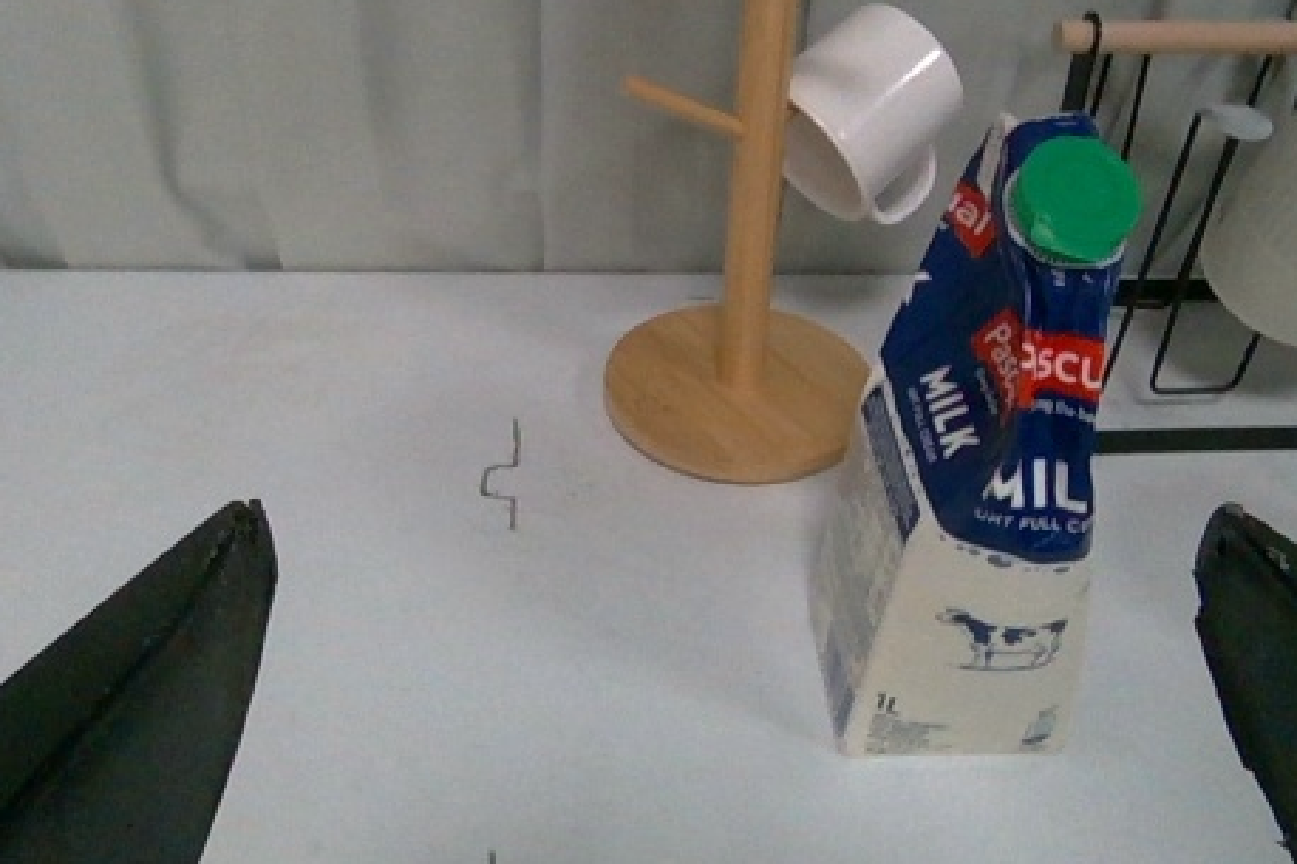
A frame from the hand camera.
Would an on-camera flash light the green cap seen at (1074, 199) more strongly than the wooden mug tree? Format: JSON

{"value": "yes"}

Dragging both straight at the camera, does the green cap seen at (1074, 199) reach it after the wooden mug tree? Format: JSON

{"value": "no"}

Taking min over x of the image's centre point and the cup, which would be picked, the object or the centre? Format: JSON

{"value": "the centre"}

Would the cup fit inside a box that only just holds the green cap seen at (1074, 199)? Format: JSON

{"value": "no"}

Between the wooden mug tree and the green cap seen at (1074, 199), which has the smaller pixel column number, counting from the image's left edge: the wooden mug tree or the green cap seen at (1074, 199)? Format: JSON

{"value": "the wooden mug tree"}

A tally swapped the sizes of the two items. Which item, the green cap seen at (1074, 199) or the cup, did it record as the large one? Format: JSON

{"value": "the green cap"}

